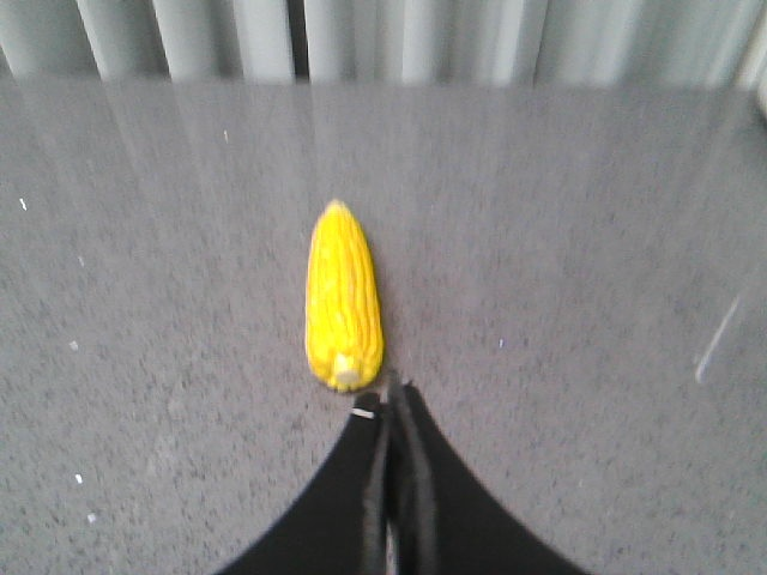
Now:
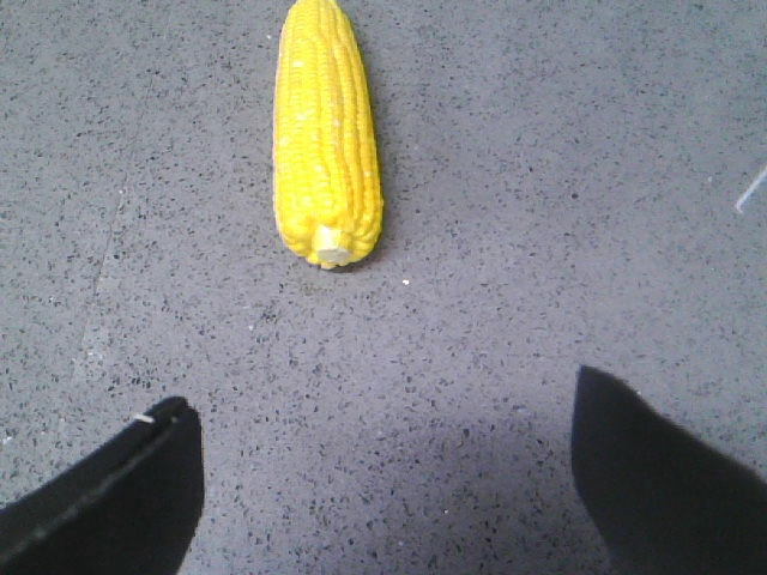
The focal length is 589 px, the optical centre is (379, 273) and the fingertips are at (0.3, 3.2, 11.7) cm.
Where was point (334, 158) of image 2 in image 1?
[350, 312]
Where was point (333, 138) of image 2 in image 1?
[349, 299]
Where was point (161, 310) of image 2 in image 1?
[215, 423]
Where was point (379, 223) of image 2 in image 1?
[380, 356]
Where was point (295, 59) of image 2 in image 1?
[323, 249]
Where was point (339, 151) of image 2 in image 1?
[353, 307]
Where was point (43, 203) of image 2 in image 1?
[131, 347]
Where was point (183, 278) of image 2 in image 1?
[234, 400]
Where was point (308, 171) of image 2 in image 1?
[331, 320]
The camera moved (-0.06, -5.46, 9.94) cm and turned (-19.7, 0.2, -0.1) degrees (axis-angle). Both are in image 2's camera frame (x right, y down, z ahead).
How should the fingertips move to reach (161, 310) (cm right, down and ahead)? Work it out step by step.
Same point in image 1: (215, 423)
Lens distortion: small
Corrected for the turn = (215, 423) rotated by (19.7, -0.2, 0.1) degrees = (217, 217)
Disparity in y = 217 - 310 = -93 px
Pixels from centre = 217 - 273 = -56 px
Depth = (focal length * move down - pixels from centre * move ahead) / disparity = (589 * (-5.46) - (-56) * 9.94) / (-93) = (-3215.94 - (-556.64)) / (-93) = -2659.3 / (-93) = 28.6 cm
Right of the camera = (x - centre x) * depth / focal length = (161 - 379) * 28.6 / 589 = -10.6 cm
Down from the camera = (y - centre y) * depth / focal length = (310 - 273) * 28.6 / 589 = 1.8 cm
Offset = (right, down, depth) - fingertips = (-10.6, 1.8, 28.6) - (0.3, 3.2, 11.7) = (-10.9, -1.4, 16.9) cm
Between the fingers? no
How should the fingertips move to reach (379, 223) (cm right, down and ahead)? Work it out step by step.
Same point in image 1: (380, 356)
Lens distortion: small
Corrected for the turn = (380, 356) rotated by (19.7, -0.2, 0.1) degrees = (378, 151)
Disparity in y = 151 - 223 = -72 px
Pixels from centre = 151 - 273 = -122 px
Depth = (focal length * move down - pixels from centre * move ahead) / disparity = (589 * (-5.46) - (-122) * 9.94) / (-72) = (-3215.94 - (-1212.68)) / (-72) = -2003.26 / (-72) = 27.8 cm
Right of the camera = (x - centre x) * depth / focal length = (379 - 379) * 27.8 / 589 = 0.0 cm
Down from the camera = (y - centre y) * depth / focal length = (223 - 273) * 27.8 / 589 = -2.4 cm
Offset = (right, down, depth) - fingertips = (0.0, -2.4, 27.8) - (0.3, 3.2, 11.7) = (-0.3, -5.6, 16.1) cm
Between the fingers? no
